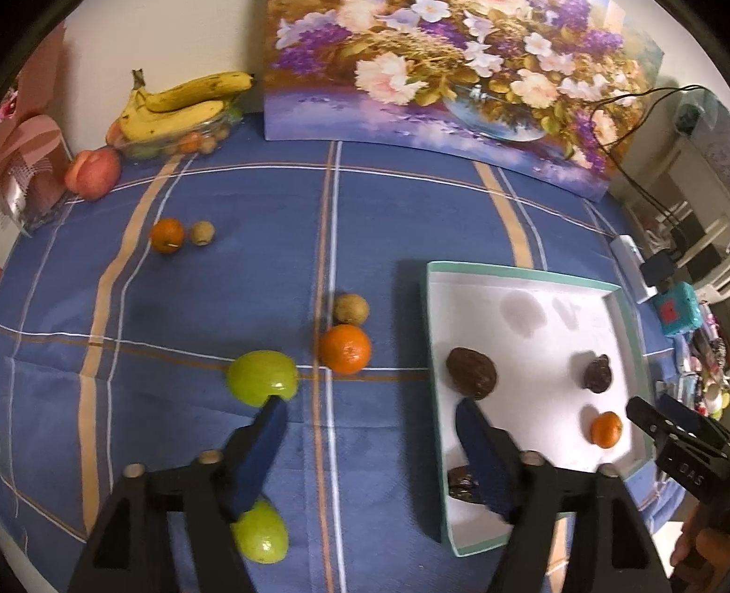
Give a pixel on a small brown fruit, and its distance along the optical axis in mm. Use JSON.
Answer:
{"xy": [201, 233], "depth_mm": 232}

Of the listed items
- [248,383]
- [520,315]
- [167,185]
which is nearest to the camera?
[248,383]

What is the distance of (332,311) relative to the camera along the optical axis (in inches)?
9.05

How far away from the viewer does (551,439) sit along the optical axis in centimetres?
19.8

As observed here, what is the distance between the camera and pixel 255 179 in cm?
28.8

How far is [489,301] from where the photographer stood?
0.254 metres

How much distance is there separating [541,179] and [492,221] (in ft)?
0.644

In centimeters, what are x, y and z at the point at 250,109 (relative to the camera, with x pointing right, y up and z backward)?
(-18.3, 30.6, -36.6)

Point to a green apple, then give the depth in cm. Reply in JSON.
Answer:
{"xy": [262, 377], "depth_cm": 16.9}

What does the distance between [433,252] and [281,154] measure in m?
0.221

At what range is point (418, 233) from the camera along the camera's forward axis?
276mm

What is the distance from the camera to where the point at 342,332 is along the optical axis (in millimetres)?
196

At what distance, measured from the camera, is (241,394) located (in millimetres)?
168

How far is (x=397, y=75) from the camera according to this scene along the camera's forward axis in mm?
274

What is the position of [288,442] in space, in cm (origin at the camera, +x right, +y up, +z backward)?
(-5.4, -10.2, -17.9)

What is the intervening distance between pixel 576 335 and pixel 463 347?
6.41 inches

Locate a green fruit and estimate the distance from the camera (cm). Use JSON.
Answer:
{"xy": [260, 531], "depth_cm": 12.3}

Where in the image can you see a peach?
(92, 172)

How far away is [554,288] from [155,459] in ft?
1.358

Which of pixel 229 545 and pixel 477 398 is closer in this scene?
pixel 229 545

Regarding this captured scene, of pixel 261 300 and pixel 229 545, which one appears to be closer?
pixel 229 545
